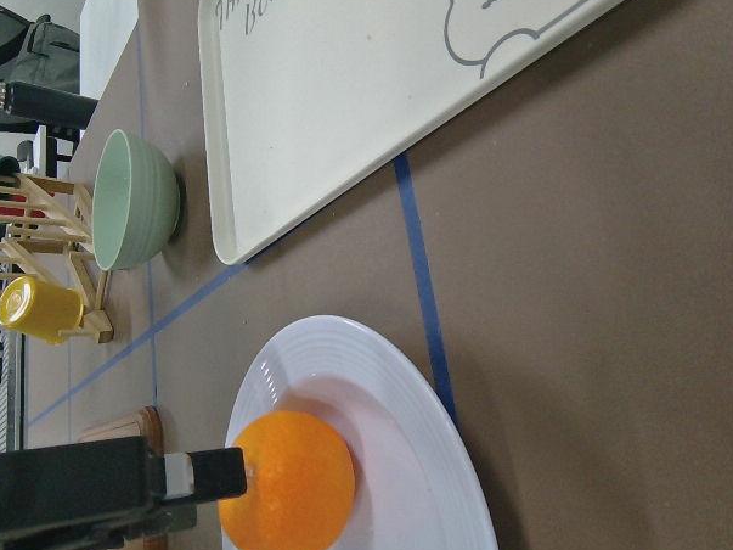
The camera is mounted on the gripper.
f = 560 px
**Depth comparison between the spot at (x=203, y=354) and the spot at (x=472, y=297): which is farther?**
the spot at (x=203, y=354)

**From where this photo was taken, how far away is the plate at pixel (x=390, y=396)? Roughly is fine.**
about 245 millimetres

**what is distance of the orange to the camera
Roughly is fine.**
about 266 millimetres

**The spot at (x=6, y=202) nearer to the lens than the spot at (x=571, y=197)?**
no

